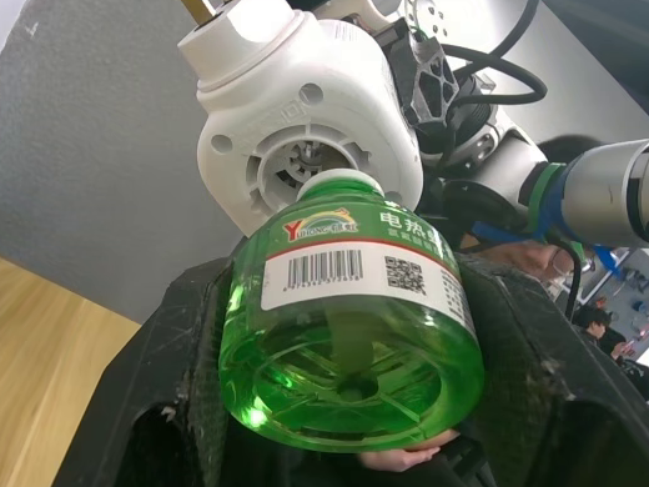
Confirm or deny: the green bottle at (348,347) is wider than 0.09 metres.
no

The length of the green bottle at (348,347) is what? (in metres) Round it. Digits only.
0.05

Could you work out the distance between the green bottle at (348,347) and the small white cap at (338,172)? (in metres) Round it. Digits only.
0.04

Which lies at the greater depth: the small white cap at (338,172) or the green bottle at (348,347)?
small white cap

